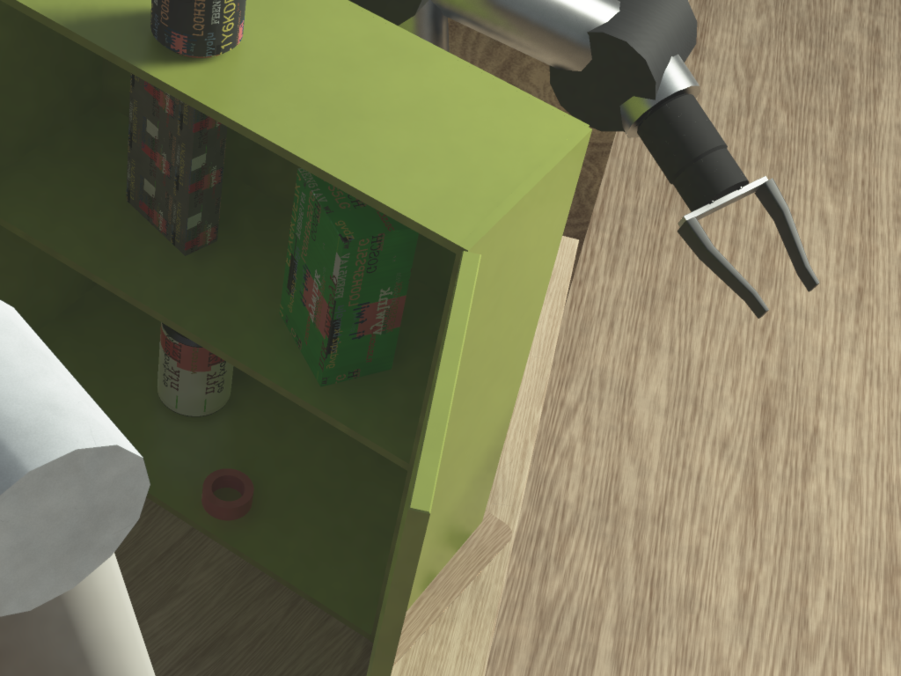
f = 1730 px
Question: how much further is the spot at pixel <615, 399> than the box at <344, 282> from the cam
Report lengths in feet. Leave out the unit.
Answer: 5

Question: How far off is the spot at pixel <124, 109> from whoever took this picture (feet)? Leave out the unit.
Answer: 5

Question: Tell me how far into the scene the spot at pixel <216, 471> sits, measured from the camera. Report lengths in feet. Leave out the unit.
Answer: 5

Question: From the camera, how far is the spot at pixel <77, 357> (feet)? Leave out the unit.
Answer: 6

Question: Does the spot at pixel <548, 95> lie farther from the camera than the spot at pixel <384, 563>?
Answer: Yes

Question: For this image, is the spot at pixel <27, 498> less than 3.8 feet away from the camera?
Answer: Yes

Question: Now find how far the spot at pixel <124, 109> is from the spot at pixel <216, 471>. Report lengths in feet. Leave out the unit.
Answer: 1

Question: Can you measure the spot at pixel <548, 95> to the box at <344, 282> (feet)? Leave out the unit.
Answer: 2

